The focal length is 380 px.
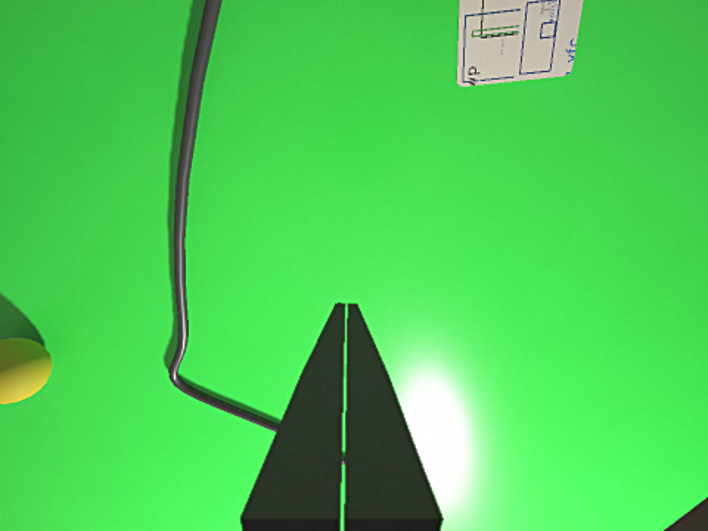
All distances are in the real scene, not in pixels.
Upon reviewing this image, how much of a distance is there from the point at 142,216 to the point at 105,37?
9.0 centimetres

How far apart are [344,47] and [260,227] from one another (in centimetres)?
10.6

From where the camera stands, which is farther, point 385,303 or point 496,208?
point 385,303

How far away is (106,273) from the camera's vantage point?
0.244 m

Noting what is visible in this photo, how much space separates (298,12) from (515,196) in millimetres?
144

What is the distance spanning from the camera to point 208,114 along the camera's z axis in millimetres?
195

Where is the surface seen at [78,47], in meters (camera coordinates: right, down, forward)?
(-0.130, -0.103, 0.182)

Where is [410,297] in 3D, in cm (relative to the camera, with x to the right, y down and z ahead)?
(3.7, 2.1, 24.8)

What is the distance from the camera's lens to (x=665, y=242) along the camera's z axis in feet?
0.737

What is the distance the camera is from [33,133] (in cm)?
20.2

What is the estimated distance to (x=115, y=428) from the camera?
32.1 cm

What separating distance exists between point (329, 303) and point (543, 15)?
189 millimetres

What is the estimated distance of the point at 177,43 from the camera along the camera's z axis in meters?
0.180

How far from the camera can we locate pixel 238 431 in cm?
32.0

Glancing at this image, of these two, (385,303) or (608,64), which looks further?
(385,303)

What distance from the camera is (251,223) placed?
0.225 metres

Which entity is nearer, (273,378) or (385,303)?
(385,303)

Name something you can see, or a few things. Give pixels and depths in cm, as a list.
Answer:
- ball (9,370): 24.3 cm
